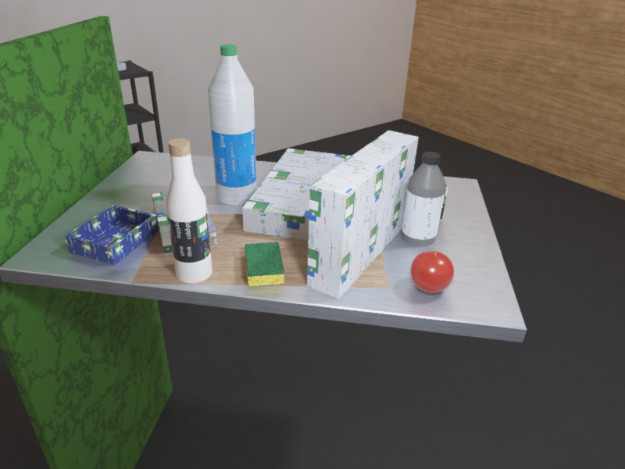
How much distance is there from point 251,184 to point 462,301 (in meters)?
0.494

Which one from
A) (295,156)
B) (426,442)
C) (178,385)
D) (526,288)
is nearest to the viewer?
(295,156)

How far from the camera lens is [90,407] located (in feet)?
4.008

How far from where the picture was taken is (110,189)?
1.093 meters

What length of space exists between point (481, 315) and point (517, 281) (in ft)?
5.888

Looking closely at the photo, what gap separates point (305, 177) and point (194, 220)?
1.163ft

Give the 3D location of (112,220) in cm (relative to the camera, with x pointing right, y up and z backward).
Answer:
(-38.6, 2.8, -95.5)

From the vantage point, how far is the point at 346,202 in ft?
2.296

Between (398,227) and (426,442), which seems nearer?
(398,227)

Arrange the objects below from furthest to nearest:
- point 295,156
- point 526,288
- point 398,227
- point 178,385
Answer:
point 526,288, point 178,385, point 295,156, point 398,227

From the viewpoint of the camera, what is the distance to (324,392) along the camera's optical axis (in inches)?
70.23

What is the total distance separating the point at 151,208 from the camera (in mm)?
1026

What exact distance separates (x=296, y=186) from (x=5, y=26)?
2.182m

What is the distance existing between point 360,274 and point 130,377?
90.4 centimetres

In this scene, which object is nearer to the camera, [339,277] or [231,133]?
[339,277]

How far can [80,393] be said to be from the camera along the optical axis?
46.17 inches

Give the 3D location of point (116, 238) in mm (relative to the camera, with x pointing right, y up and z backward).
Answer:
(-362, -8, -915)

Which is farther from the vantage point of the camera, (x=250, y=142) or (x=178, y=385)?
(x=178, y=385)

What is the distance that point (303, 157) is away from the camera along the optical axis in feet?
3.754

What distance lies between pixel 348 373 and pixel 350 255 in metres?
1.197

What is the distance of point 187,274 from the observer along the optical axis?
0.804 metres

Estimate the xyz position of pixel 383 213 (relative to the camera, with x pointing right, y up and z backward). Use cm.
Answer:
(12.3, 3.7, -85.8)

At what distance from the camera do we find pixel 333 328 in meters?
2.074
